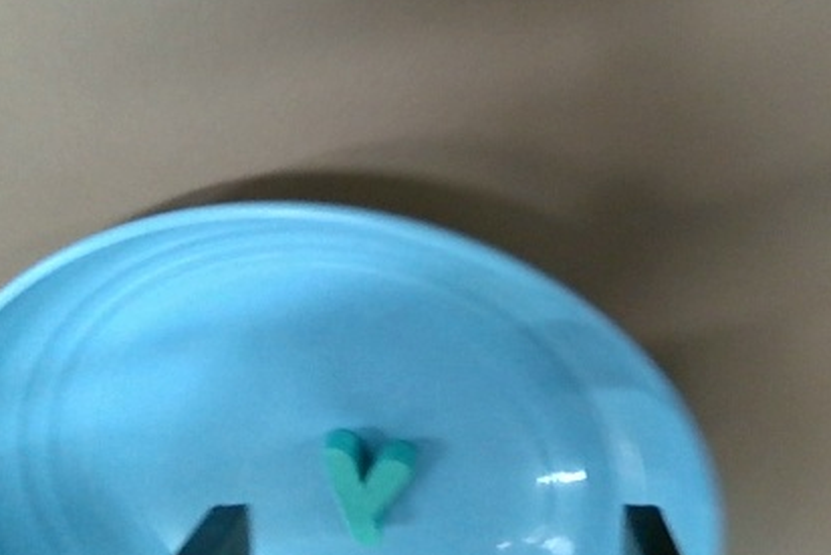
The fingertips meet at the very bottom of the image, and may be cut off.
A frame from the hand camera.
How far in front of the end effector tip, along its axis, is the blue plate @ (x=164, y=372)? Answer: 3.8 centimetres
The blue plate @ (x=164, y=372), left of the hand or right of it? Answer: left
